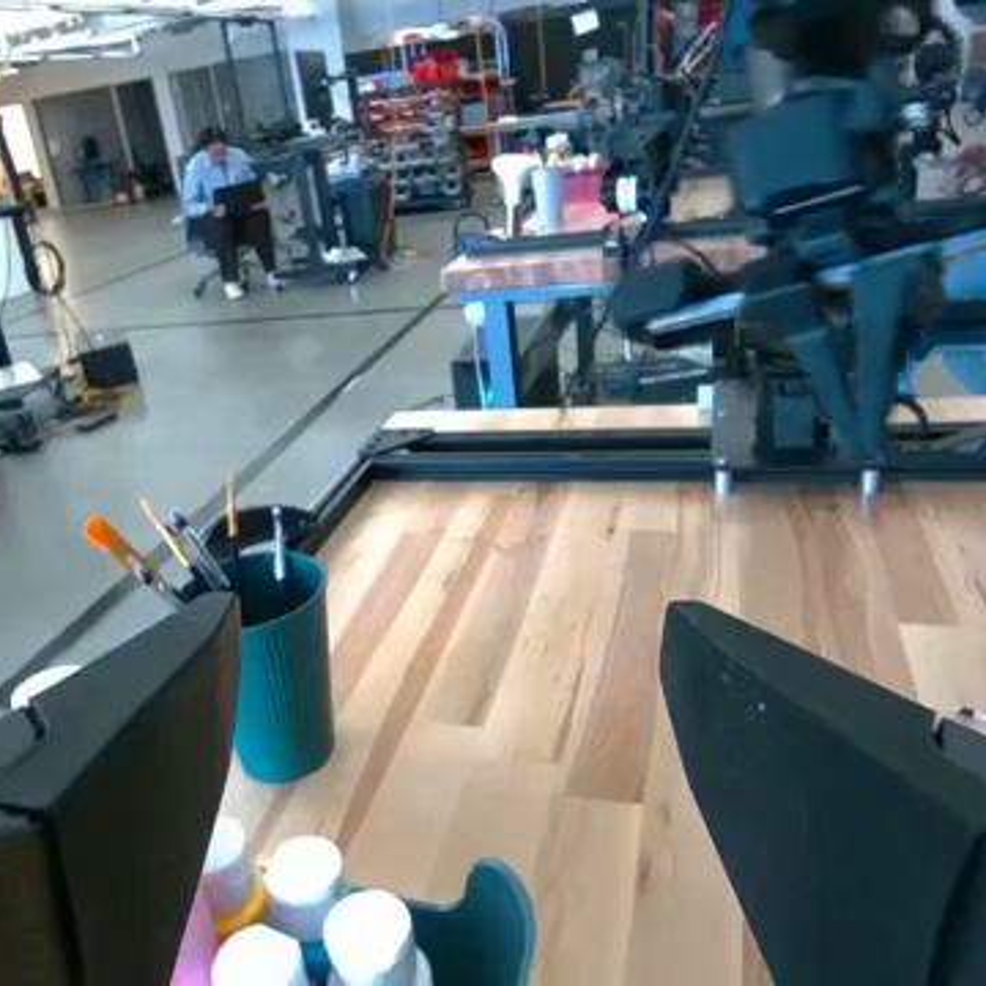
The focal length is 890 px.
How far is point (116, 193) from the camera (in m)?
5.079
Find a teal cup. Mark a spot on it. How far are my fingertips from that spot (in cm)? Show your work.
Where the fingertips would meet: pixel (460, 655), depth: about 11.0 cm
Teal cup: pixel (283, 735), depth: about 47.0 cm
Ahead = object depth - fingertip depth = 47.0 - 11.0 = 36.0 cm
Right of the fingertips: about -6.0 cm
Down from the fingertips: about 10.5 cm
Straight-line distance = sqrt(ahead^2 + right^2 + down^2) = sqrt(36.0^2 + (-6.0)^2 + 10.5^2) = 38.0 cm
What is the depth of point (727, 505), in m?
0.698
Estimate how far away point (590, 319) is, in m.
2.698
